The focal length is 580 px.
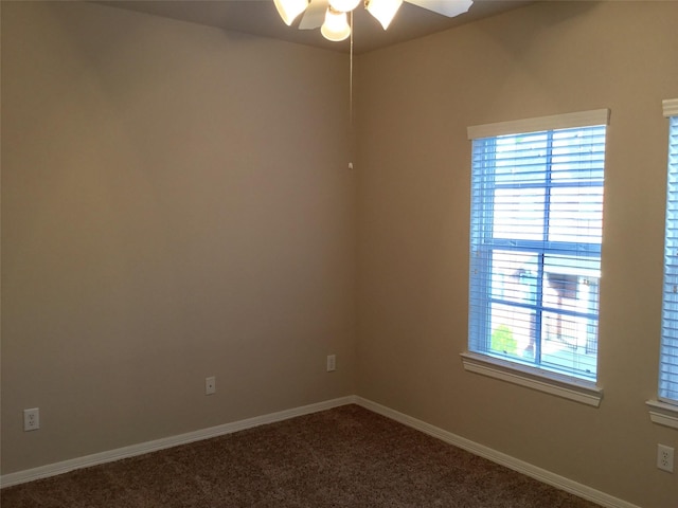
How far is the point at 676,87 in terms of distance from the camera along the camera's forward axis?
8.48 feet

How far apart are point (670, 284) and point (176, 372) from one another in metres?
2.77

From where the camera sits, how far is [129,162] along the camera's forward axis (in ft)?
11.1

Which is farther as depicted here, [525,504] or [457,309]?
[457,309]

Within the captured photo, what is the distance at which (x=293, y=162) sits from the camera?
13.2 feet

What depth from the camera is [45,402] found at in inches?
125

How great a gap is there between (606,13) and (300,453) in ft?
9.59

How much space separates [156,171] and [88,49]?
749 millimetres

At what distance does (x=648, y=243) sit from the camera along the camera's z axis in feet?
8.93

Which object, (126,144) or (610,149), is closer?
(610,149)

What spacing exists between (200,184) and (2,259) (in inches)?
46.2

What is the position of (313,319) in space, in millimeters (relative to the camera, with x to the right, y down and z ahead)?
(-188, 472, 4219)

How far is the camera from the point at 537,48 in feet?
10.3

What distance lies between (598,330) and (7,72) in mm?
3272

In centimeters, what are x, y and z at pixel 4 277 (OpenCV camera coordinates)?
(-174, 12, 303)

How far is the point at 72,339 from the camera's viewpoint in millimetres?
3248

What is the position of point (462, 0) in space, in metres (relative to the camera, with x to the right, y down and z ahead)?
(0.47, -0.96, 2.20)

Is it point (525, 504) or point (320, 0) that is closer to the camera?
point (320, 0)

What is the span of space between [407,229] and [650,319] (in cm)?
166

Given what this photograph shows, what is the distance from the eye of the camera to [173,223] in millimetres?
3553

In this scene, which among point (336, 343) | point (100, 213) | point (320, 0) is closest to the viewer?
point (320, 0)

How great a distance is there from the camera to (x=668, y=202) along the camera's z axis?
265 cm

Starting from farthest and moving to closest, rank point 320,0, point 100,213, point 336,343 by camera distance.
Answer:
point 336,343, point 100,213, point 320,0
